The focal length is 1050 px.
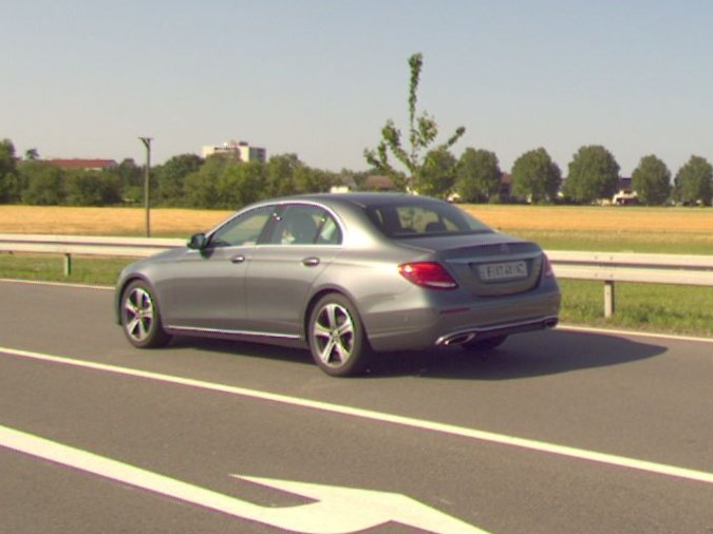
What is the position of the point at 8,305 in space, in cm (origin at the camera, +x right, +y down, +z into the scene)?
(-477, 48, 1654)

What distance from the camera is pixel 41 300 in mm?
17089

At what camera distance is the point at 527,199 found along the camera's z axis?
8645 mm

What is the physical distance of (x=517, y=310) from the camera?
23.9ft

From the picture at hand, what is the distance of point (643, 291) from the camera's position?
7.74 metres

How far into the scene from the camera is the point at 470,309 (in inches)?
294

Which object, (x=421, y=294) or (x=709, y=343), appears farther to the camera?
(x=709, y=343)

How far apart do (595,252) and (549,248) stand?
0.34 m

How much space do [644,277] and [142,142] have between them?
19458mm

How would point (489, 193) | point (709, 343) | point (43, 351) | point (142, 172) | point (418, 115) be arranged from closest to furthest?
point (489, 193)
point (709, 343)
point (43, 351)
point (418, 115)
point (142, 172)

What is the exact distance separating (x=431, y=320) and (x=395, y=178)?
12352 millimetres

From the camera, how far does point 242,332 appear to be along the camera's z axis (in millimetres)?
9721

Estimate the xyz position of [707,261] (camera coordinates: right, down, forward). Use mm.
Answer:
(3559, -28, 10369)

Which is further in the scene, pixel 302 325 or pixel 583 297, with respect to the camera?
pixel 302 325

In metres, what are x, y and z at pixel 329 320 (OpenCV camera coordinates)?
(-0.18, 0.41, 8.74)

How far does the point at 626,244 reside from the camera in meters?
7.80

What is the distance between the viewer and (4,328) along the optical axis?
44.2ft

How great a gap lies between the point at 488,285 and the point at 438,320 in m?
0.52

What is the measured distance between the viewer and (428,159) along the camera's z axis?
2019 cm

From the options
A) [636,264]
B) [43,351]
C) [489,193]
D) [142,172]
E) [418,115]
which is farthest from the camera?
[142,172]

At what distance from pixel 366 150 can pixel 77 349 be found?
9589mm

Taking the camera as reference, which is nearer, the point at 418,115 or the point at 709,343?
the point at 709,343

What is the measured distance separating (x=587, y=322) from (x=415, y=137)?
508 inches
